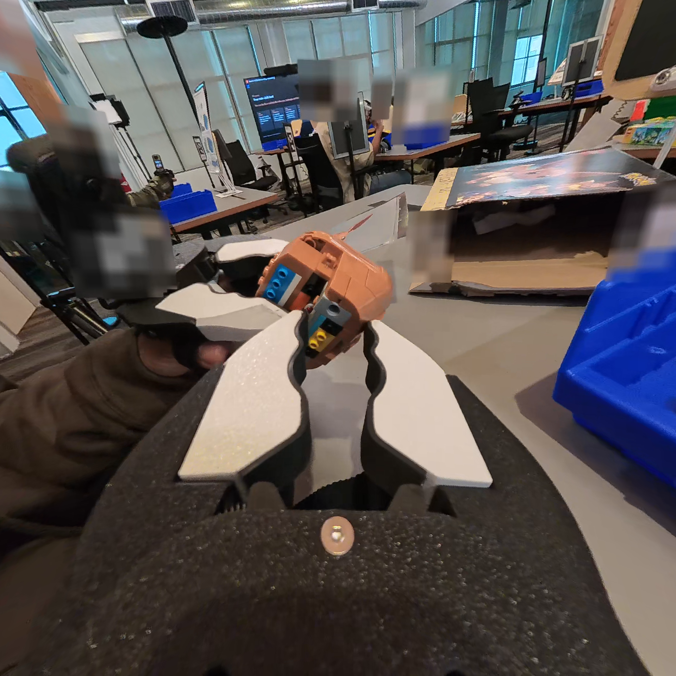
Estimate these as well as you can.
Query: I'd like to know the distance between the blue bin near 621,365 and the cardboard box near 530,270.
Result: 198 millimeters
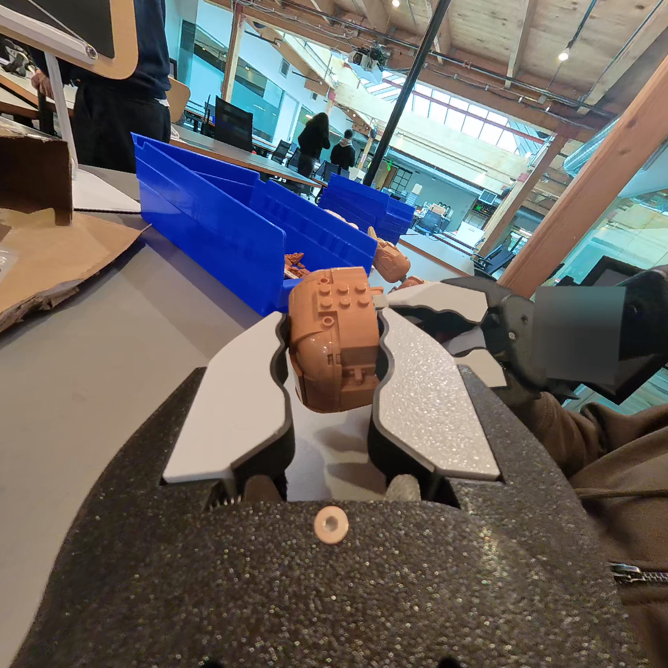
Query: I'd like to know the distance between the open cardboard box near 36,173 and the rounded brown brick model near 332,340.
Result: 393 millimeters
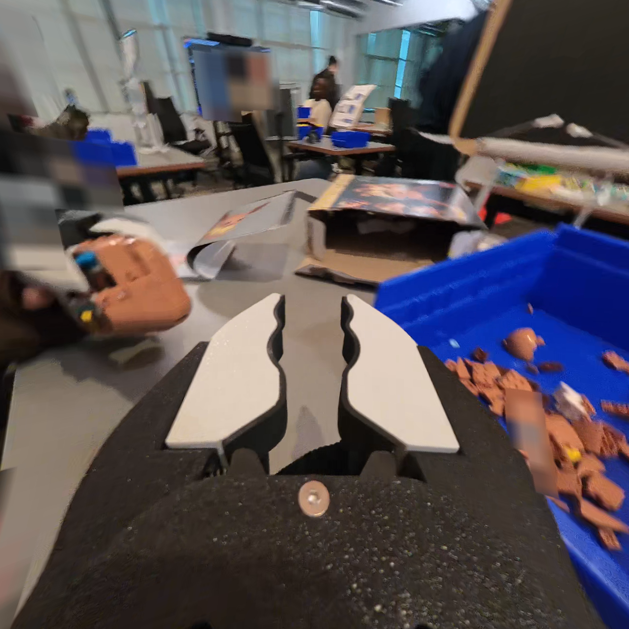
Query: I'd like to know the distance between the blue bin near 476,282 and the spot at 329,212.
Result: 260 millimeters
